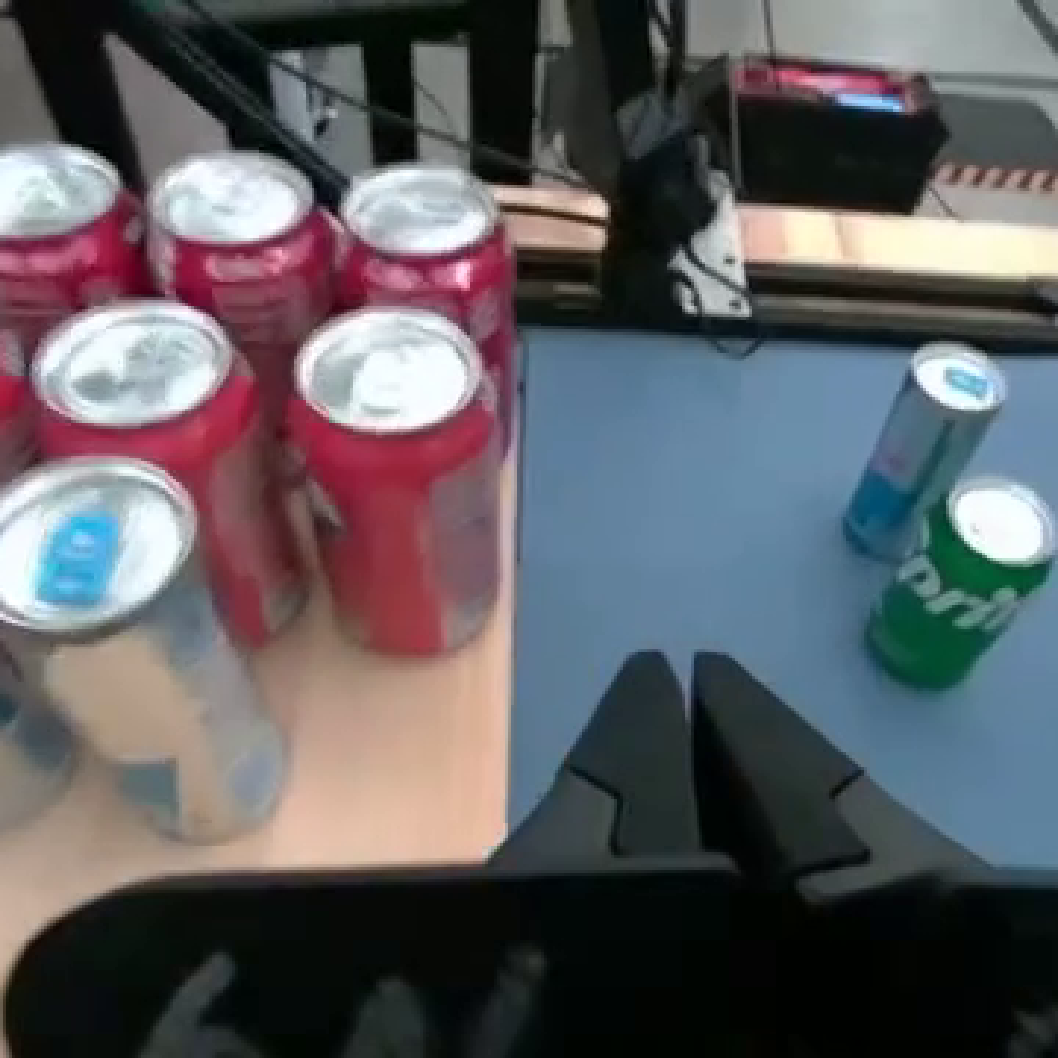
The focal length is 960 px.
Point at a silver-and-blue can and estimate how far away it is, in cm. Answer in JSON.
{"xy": [950, 398], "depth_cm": 50.5}
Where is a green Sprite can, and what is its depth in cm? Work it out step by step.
Location: (977, 568)
Opposite edges: (913, 542), (1008, 621)
Apparent span = √((1008 - 913)² + (621 - 542)²) = 124 px
True span ≈ 6.0 cm
Distance from the camera = focal length × true span / apparent span = 960 × 6.0 / 124 = 46.5 cm
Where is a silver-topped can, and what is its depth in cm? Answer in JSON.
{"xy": [42, 207], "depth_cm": 31.8}
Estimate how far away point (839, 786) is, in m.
0.072
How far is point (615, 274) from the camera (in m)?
0.708
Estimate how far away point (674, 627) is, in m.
0.558
